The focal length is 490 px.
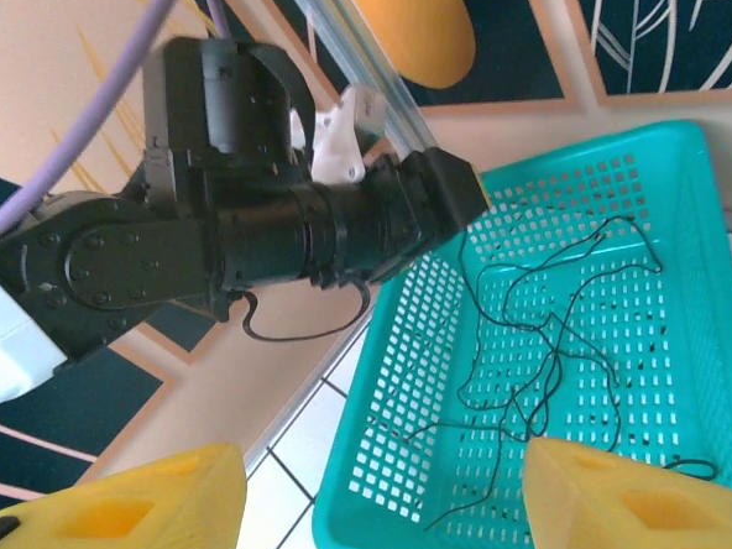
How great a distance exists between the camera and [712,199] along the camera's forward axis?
0.31 m

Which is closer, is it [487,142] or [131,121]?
[131,121]

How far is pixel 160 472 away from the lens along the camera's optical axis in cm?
7.6

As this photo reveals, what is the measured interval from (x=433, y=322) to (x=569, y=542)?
15.72 inches

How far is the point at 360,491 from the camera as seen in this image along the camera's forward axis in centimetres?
35.2

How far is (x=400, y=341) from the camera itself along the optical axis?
0.43 metres

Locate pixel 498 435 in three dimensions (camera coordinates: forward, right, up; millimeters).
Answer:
(401, 111, -134)

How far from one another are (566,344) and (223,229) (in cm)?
31.8

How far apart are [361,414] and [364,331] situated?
219 mm

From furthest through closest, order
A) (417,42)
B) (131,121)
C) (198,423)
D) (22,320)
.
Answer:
(198,423), (417,42), (131,121), (22,320)

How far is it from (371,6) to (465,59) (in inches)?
4.92

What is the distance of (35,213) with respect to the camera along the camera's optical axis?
202 millimetres

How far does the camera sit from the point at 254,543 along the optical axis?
18.95 inches

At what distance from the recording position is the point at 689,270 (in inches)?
13.77

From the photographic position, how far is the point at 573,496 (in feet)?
0.23

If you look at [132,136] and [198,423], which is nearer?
[132,136]

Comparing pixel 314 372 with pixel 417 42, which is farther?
pixel 314 372

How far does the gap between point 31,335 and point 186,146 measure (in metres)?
0.10

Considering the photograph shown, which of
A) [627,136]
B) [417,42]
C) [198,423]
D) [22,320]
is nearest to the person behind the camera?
[22,320]

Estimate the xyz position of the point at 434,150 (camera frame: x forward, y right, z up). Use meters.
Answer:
(0.310, 0.043, 0.078)

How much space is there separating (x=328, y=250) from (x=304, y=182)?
0.04 meters

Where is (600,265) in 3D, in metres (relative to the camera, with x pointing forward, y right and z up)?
(0.454, 0.220, 0.009)

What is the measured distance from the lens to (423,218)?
0.29m
